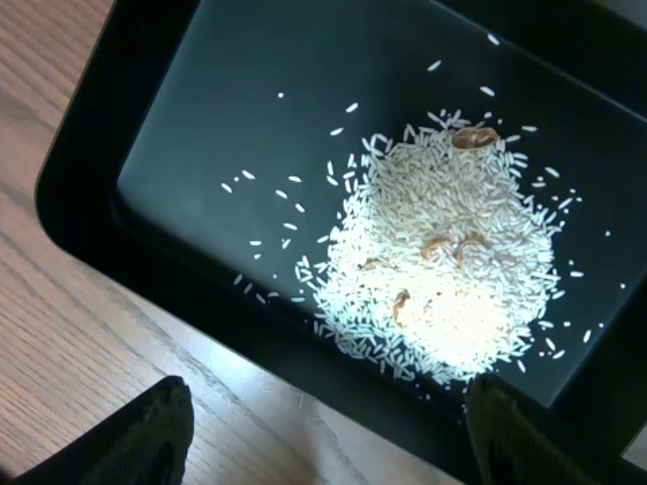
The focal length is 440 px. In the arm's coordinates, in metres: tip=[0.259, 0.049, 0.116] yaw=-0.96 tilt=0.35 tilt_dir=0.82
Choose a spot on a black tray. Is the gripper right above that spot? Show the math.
Black tray: pixel (640, 136)
Going straight down, the gripper lands at: (342, 283)
Offset right in the picture: about 0.135 m
Offset up in the picture: about 0.072 m
Picture right, in the arm's axes = (cos(yaw), sin(yaw)) = (cos(-0.96), sin(-0.96)) = (0.574, -0.819)
Picture up, in the arm's axes = (-sin(yaw), cos(yaw)) = (0.819, 0.574)
Move = offset right * picture right + offset up * picture up = 0.135 * (0.574, -0.819) + 0.072 * (0.819, 0.574) = (0.136, -0.069) m
Target = tip + move = (0.259, 0.049) + (0.136, -0.069) = (0.395, -0.020) m
Distance to move = sqrt(0.136^2 + (-0.069)^2) = 0.153 m
Lined up (within 0.02 m)? 0.153 >= 0.02, so no
